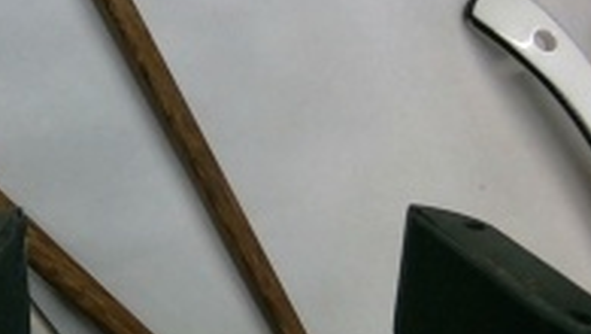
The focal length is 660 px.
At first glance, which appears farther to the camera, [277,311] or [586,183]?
[586,183]

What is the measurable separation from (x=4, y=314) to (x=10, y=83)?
0.06 m

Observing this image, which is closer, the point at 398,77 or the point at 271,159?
the point at 271,159

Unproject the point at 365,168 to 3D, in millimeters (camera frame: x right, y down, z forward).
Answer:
(16, 1, 166)

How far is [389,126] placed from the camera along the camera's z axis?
0.566 feet

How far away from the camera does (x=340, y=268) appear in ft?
0.52

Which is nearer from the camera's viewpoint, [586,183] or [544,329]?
[544,329]

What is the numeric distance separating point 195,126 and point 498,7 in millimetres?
94

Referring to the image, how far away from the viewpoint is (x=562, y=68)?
189 mm

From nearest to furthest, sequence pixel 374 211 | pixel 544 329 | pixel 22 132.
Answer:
pixel 544 329, pixel 22 132, pixel 374 211

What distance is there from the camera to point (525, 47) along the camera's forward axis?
0.19m

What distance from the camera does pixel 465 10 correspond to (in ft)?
0.63

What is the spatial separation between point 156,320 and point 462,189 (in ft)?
0.30

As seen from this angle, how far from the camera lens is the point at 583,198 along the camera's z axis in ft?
0.68

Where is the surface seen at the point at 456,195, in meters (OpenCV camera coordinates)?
(0.040, 0.008, 0.180)

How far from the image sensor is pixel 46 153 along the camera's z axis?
12.5cm

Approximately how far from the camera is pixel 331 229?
158mm

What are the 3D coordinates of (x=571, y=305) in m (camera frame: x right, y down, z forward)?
(0.029, 0.015, 0.077)

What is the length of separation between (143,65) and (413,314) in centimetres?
7.4

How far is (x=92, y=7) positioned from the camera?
135 mm

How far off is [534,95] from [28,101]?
141 mm

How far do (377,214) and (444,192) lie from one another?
0.02m

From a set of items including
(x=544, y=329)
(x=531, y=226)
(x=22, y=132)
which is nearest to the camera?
(x=544, y=329)
